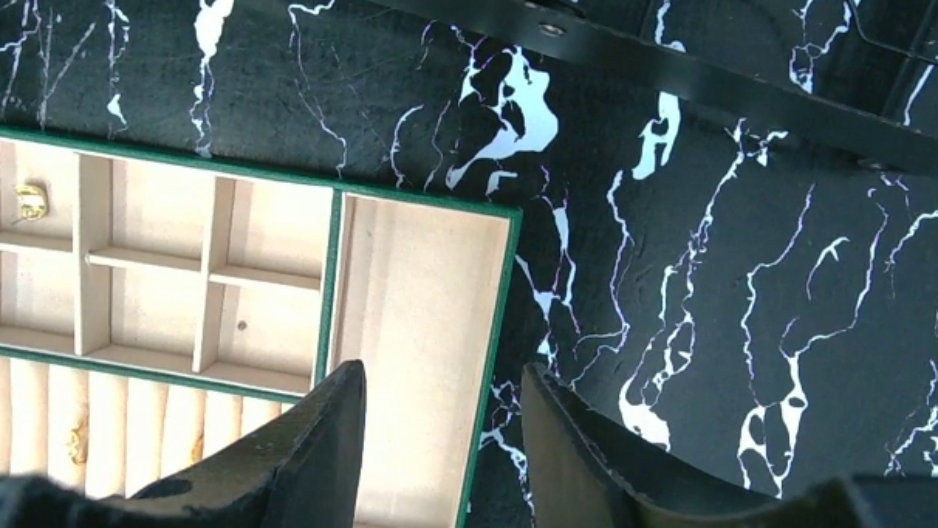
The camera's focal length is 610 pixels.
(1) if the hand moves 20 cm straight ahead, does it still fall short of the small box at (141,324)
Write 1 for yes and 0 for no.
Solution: 0
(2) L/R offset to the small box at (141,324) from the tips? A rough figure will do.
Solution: 13 cm left.
